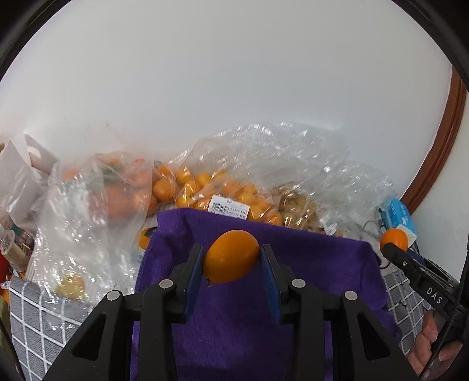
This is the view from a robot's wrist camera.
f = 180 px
Which vertical direction in the frame gets the purple towel located at [232, 339] over to the smooth oval orange fruit located at [233, 254]?
up

Please say whether the smooth oval orange fruit located at [233, 254] is too wide for gripper fingers that open to 0.08 m. Write 1 for yes and 0 for no.
0

